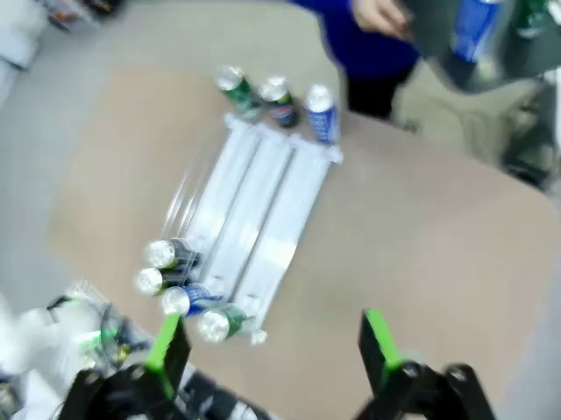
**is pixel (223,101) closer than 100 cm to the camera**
yes

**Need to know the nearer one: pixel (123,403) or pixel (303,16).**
pixel (123,403)

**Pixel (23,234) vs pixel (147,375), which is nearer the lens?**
pixel (147,375)

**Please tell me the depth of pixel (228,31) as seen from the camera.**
177.7 cm

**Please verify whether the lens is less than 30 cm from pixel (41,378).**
no

